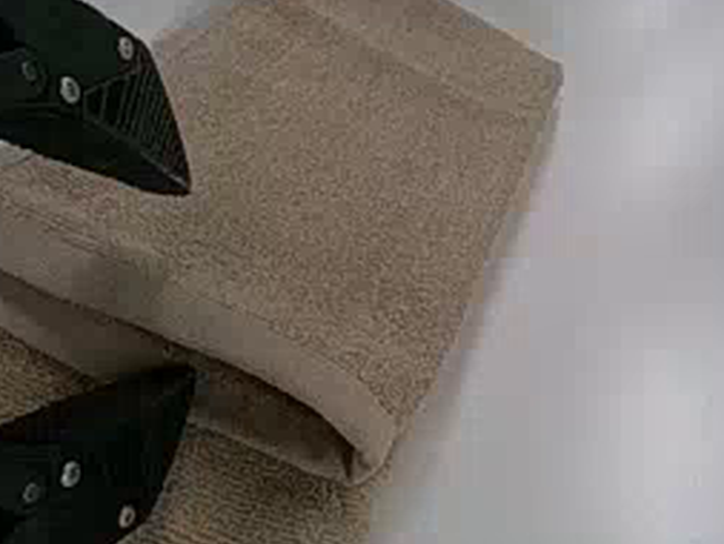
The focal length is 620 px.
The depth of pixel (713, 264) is 0.327 m.
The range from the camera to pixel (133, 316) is 0.197 m.
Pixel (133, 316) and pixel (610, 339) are 0.197 m apart.
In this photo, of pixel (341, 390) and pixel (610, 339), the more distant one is pixel (610, 339).
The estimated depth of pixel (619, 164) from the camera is 0.354 m.
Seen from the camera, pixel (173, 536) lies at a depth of 0.169 m.
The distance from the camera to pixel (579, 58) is 0.413 m.
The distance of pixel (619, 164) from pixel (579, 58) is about 0.101 m.
